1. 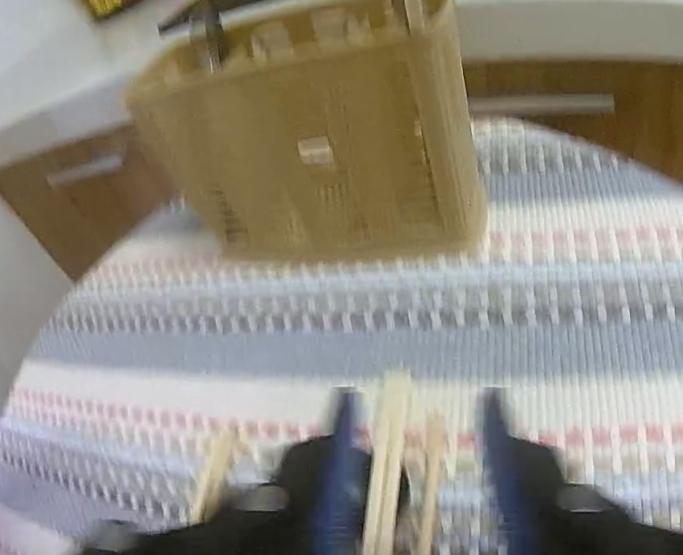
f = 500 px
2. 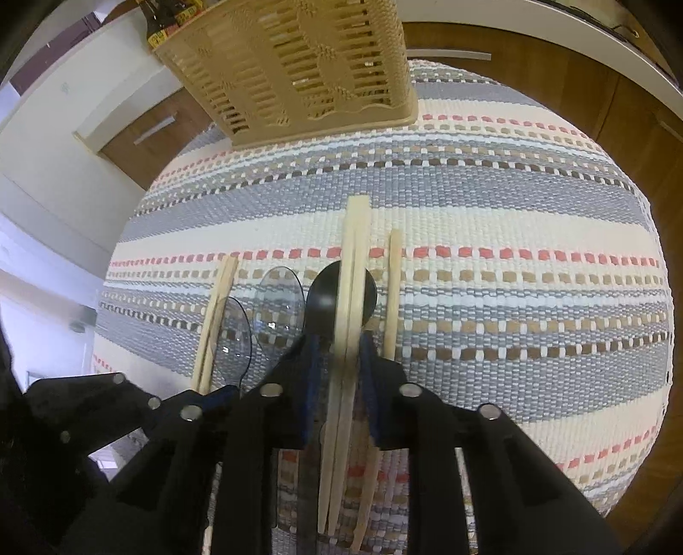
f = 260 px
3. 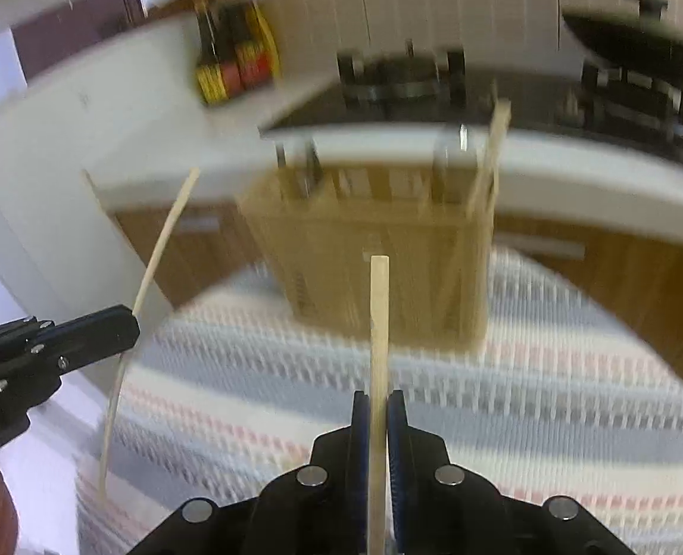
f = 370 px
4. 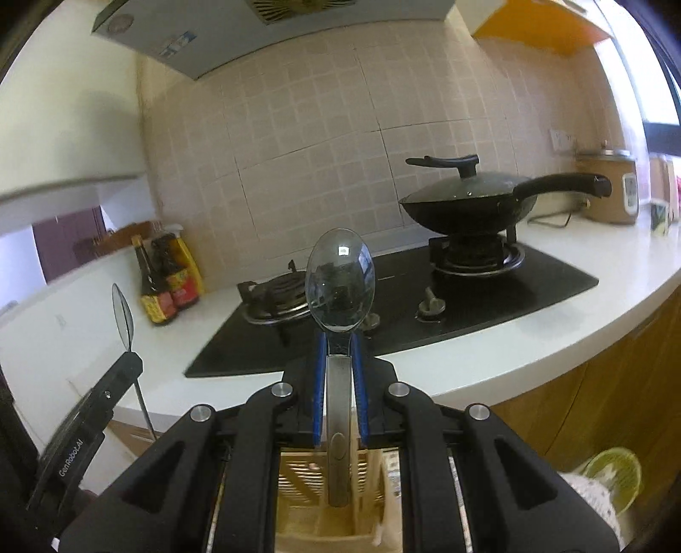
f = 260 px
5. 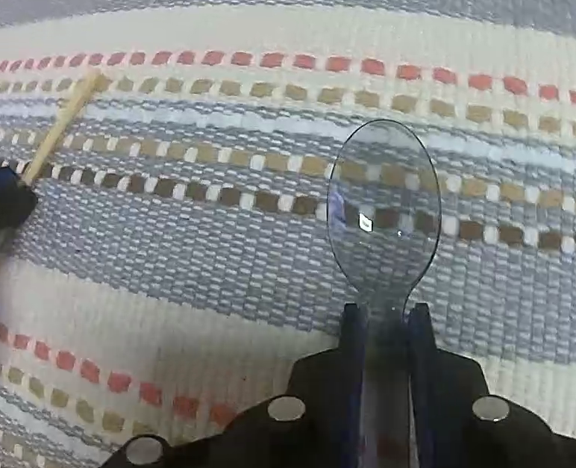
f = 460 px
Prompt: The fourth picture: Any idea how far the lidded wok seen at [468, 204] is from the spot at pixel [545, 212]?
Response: around 64.6 centimetres

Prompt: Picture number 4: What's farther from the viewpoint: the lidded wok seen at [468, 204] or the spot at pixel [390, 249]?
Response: the spot at pixel [390, 249]

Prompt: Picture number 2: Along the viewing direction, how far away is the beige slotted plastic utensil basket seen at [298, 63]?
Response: around 13.5 centimetres

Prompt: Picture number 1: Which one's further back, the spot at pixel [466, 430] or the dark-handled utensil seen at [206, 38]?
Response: the dark-handled utensil seen at [206, 38]

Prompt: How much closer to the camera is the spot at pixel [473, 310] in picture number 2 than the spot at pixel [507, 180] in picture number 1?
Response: 18.9 centimetres

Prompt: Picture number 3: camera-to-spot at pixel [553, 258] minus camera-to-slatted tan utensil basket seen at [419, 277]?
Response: around 11.3 centimetres

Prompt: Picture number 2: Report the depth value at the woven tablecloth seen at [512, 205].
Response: around 13.5 centimetres

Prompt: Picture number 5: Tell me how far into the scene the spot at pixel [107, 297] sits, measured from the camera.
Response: around 15.1 centimetres

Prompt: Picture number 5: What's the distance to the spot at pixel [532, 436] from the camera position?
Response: around 6.5 centimetres

